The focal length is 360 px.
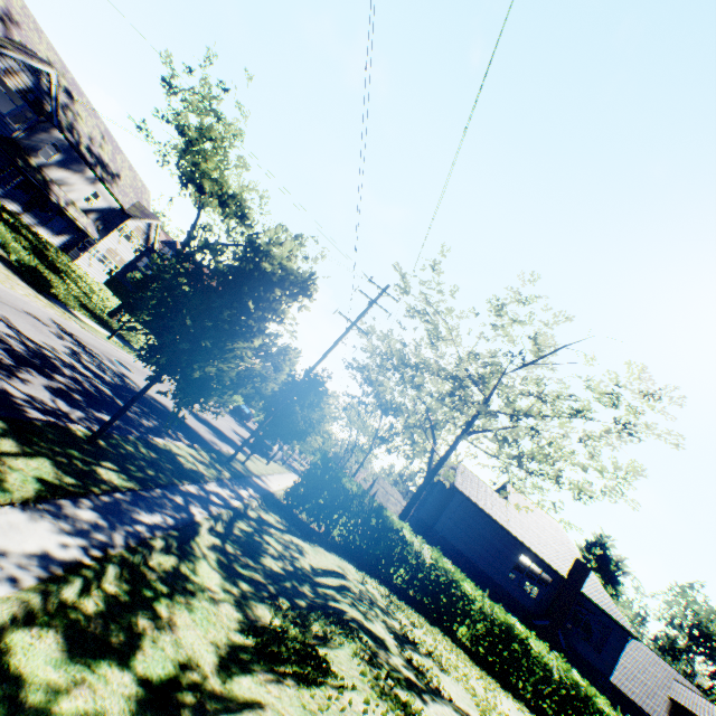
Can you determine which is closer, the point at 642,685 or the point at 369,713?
the point at 369,713

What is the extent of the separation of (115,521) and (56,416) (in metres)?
3.51

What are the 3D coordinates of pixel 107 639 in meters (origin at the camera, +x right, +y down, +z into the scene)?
(-2.80, 3.16, 4.02)

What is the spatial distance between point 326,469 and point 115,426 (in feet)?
34.7

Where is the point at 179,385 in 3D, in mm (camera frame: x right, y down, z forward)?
(-4058, 623, 8141)

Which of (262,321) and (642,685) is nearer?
(262,321)

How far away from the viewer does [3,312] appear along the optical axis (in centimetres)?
1104

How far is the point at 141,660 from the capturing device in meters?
4.11

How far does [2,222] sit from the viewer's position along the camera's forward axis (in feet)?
69.8

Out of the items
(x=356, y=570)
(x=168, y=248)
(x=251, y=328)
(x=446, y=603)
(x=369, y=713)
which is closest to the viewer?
(x=369, y=713)

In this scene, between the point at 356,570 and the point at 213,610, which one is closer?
the point at 213,610

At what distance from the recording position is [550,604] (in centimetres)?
2578

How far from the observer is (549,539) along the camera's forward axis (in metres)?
29.2

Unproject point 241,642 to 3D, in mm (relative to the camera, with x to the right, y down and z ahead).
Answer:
(-1850, 4505, 5664)

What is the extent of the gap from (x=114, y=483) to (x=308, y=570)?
6.92m

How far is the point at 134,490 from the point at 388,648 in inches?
282

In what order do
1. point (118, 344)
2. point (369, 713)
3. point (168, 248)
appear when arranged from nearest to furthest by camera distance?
point (369, 713) → point (118, 344) → point (168, 248)

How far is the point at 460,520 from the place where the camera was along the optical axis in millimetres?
27172

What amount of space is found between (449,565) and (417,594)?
1991 mm

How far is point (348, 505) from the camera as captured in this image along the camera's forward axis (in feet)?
58.9

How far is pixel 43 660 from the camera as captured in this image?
3316mm

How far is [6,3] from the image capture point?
76.0 ft

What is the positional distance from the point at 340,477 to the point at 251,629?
39.3ft
